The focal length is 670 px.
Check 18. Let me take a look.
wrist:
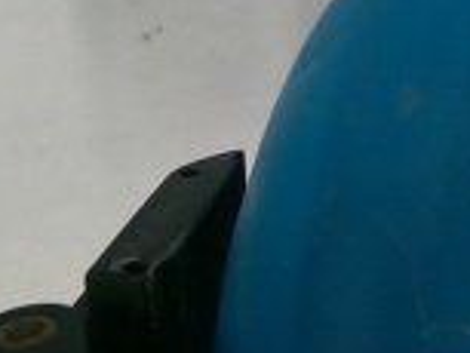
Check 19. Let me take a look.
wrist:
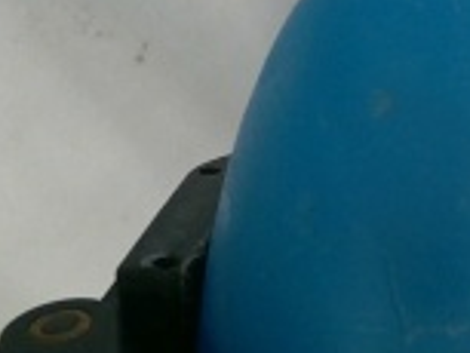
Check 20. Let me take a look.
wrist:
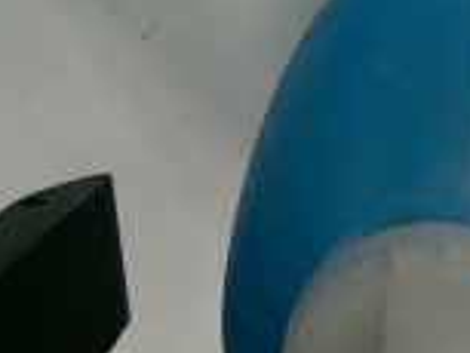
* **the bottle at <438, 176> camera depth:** 7.7 centimetres
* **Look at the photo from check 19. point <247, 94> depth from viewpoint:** 22.2 centimetres
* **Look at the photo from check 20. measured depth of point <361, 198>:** 8.0 centimetres
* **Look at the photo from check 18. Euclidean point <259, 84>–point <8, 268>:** 11.5 centimetres
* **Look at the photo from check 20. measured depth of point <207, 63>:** 24.9 centimetres
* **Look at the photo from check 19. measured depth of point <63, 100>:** 23.7 centimetres
